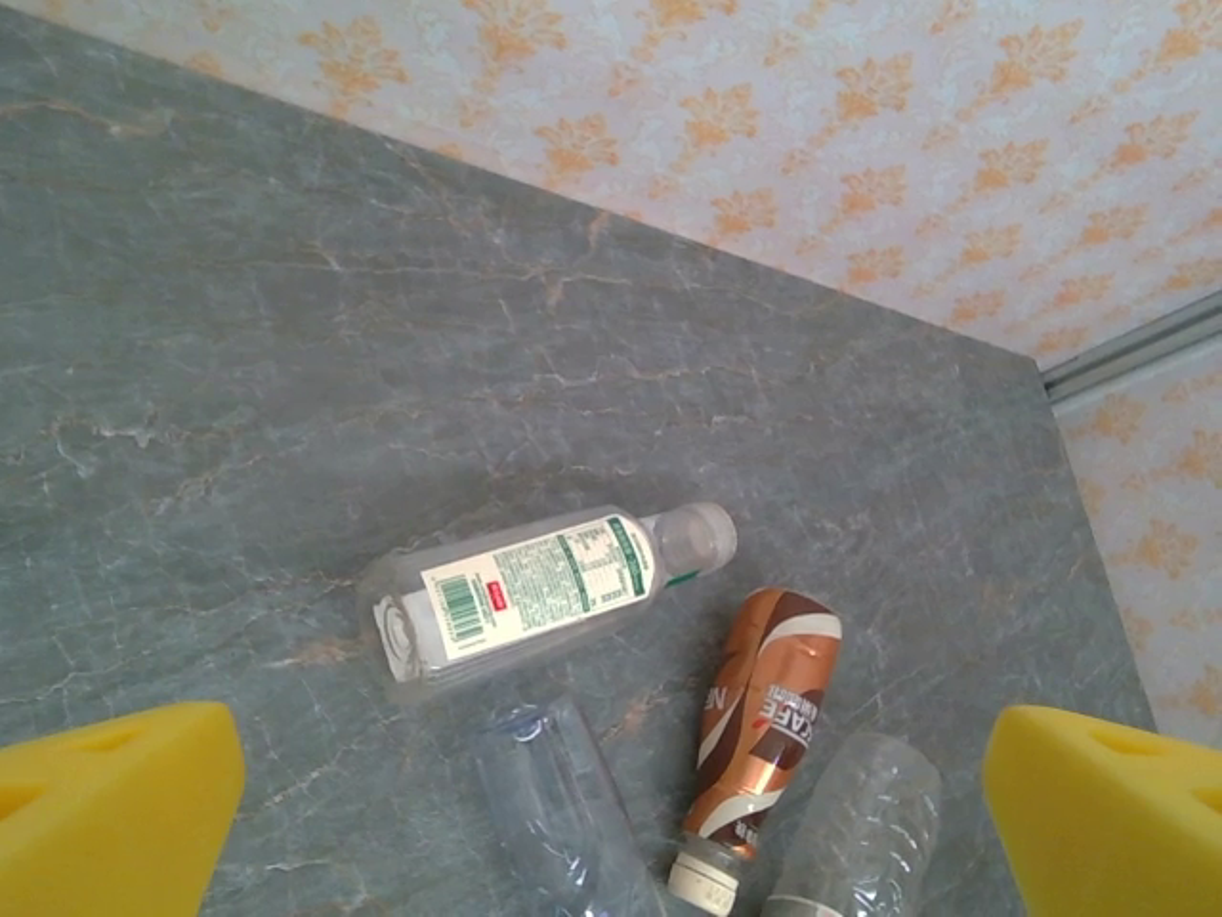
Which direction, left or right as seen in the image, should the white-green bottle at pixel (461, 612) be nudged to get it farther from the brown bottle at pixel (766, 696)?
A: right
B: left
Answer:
B: left
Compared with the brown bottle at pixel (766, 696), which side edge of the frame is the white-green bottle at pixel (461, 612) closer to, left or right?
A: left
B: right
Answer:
A: left
